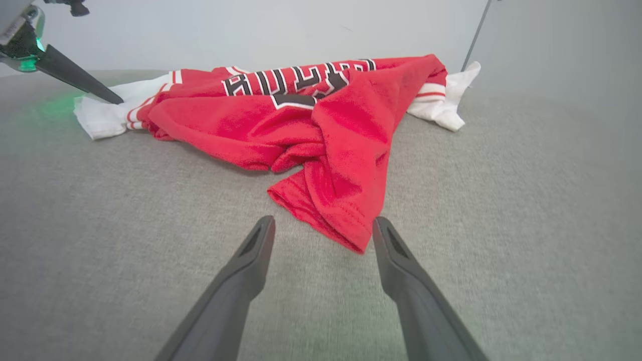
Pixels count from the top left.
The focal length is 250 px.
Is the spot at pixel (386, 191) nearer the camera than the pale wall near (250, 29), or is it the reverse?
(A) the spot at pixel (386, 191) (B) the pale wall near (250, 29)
(A)

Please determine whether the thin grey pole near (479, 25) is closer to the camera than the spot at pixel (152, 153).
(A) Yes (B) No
(B)

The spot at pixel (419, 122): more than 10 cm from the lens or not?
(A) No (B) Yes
(B)

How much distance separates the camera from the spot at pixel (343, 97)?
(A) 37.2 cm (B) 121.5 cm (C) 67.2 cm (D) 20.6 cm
(D)

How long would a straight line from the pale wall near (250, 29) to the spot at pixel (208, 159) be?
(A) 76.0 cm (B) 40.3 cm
(B)

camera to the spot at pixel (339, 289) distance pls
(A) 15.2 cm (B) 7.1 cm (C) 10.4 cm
(A)

